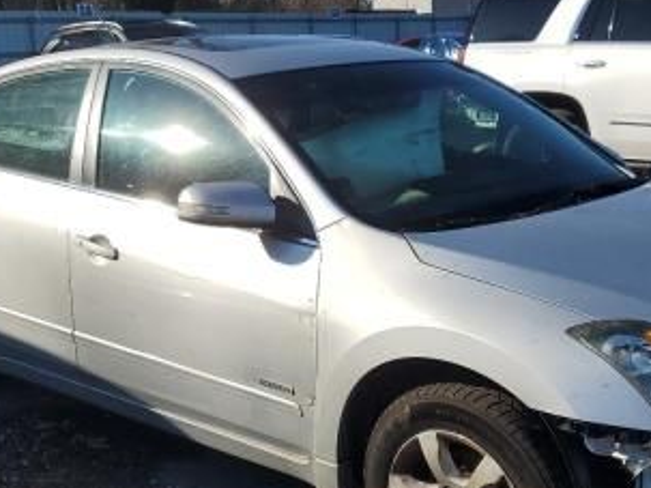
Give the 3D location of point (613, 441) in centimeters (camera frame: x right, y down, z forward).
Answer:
(74, 51, 271)

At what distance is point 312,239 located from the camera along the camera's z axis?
3.39 meters

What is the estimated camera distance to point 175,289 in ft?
12.3

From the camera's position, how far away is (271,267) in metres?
3.45

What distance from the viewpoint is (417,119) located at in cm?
407

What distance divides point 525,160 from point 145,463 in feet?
6.36

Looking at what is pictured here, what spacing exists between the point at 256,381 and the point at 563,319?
113 centimetres

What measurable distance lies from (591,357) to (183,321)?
1.54 meters

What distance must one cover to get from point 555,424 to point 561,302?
13.1 inches

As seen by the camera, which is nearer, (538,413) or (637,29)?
(538,413)

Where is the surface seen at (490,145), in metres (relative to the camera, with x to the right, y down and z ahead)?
(0.63, -0.38, 4.10)

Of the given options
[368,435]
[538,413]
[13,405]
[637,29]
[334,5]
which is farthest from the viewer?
[334,5]

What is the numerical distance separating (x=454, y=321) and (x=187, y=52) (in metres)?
1.75

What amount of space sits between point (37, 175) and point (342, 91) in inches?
52.9

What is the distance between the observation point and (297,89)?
3.91 meters

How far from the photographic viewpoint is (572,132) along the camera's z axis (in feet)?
14.8

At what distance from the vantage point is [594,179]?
13.1 feet

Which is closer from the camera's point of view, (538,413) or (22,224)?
(538,413)

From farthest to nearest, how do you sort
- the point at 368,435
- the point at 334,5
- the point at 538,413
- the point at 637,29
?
the point at 334,5
the point at 637,29
the point at 368,435
the point at 538,413

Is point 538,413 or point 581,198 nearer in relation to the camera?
point 538,413

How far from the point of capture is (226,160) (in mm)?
3747

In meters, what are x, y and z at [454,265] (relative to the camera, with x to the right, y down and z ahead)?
(0.37, 0.06, 3.10)

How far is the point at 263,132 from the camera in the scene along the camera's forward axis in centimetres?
366
